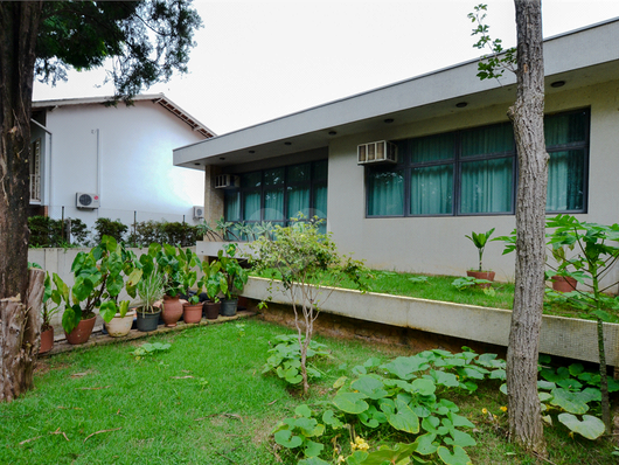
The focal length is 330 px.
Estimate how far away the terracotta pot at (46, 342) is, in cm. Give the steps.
Edge pixels: (49, 327), (46, 353)
Actual size: about 30.5 cm
Size in the image = sqrt((49 - 46)^2 + (353 - 327)^2) = 26 px
Distance from the camera = focal length * actual size / size in the image = 330 * 30.5 / 26 = 387.1 cm
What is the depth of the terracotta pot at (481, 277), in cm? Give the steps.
Edge pixels: (466, 273), (495, 275)
Actual size: about 39.5 cm
Size in the image = sqrt((495 - 466)^2 + (275 - 273)^2) = 29 px
Distance from the camera = focal length * actual size / size in the image = 330 * 39.5 / 29 = 449.5 cm
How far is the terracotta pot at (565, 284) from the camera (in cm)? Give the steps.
Edge pixels: (551, 282), (576, 284)
Actual size: about 30.0 cm
Size in the image = sqrt((576 - 551)^2 + (284 - 282)^2) = 25 px
Distance from the camera = focal length * actual size / size in the image = 330 * 30.0 / 25 = 396.0 cm
